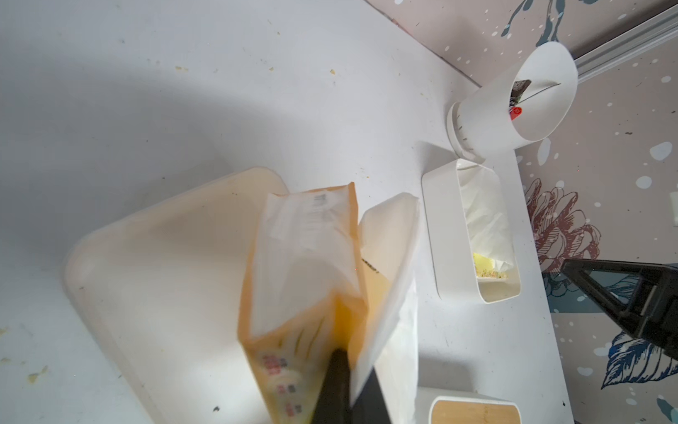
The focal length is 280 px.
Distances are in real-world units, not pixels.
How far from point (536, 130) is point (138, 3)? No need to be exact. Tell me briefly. Around 528 millimeters, point to point.
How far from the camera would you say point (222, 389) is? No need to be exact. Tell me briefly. Approximately 212 millimeters.
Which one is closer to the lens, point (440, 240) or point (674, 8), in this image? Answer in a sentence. That's point (440, 240).
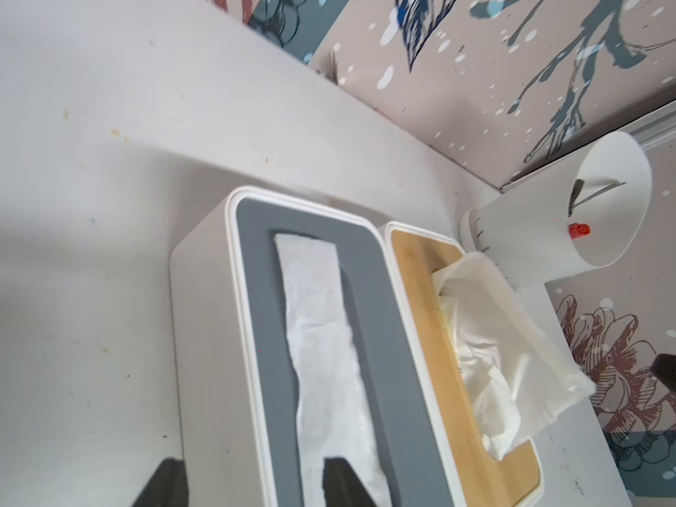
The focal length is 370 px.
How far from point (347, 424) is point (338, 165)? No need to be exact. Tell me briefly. Around 257 millimeters, point to point.
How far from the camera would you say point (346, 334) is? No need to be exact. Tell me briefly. Approximately 181 millimeters.
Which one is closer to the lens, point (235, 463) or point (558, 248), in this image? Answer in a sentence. That's point (235, 463).
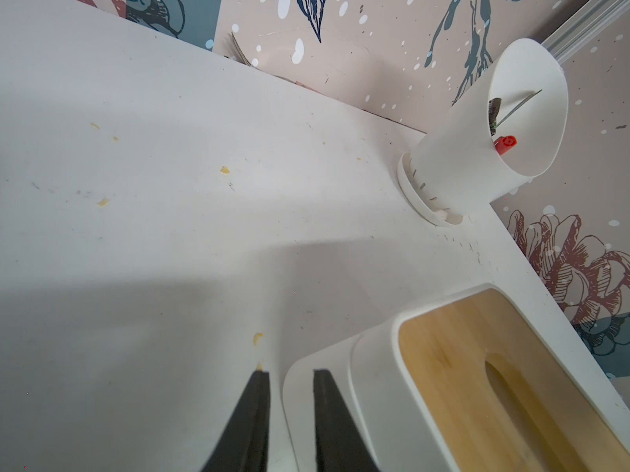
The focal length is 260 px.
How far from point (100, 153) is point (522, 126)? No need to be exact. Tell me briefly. Around 438 millimeters, point to point.
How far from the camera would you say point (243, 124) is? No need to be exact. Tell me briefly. Approximately 248 millimeters.
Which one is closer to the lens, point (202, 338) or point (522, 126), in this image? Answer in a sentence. That's point (202, 338).
